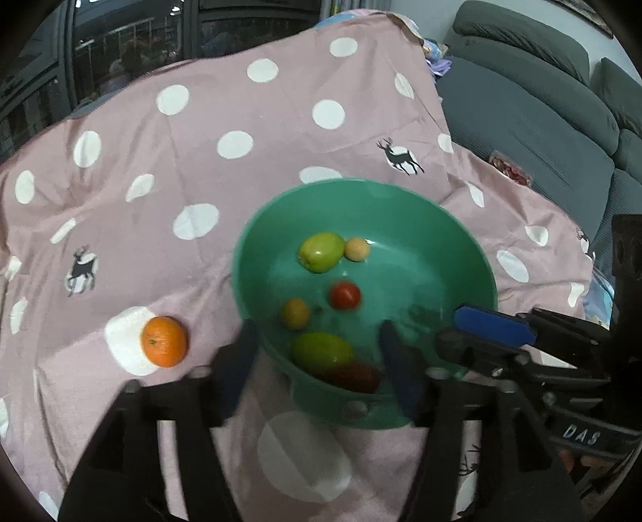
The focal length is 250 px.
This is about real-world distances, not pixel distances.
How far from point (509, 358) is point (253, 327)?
12.4 cm

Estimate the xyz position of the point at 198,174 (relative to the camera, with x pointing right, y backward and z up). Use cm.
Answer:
(-21.0, -36.2, 14.9)

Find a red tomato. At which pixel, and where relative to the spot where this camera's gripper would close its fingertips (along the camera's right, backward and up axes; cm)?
[344,295], offset (2.1, -8.8, 0.5)

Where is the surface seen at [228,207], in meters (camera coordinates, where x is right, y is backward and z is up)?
(-0.130, -0.321, 0.077)

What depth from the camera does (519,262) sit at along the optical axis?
0.32 meters

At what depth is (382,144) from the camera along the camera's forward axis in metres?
0.47

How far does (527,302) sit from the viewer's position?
24.4cm

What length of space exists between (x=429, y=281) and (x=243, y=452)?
0.784 feet

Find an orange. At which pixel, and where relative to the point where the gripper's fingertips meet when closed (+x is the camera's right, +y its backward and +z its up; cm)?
(164, 341), offset (-12.7, -3.2, -2.9)

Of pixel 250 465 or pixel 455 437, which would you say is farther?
pixel 250 465

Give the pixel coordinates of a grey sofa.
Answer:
[542,100]

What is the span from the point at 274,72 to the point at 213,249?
0.42 metres

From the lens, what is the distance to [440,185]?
0.44 metres

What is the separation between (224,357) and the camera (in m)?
0.09

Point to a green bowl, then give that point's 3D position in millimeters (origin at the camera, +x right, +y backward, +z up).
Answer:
(462, 241), at (133, -207, 20)

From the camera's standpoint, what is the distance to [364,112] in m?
0.45

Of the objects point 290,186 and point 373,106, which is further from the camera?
point 373,106

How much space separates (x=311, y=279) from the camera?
24.9 cm

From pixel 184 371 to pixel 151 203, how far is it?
0.934ft

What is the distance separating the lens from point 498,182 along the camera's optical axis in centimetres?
44.8

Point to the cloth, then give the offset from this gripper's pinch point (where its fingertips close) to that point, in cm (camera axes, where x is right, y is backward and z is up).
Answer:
(200, 161), offset (-22.0, -25.0, 21.8)
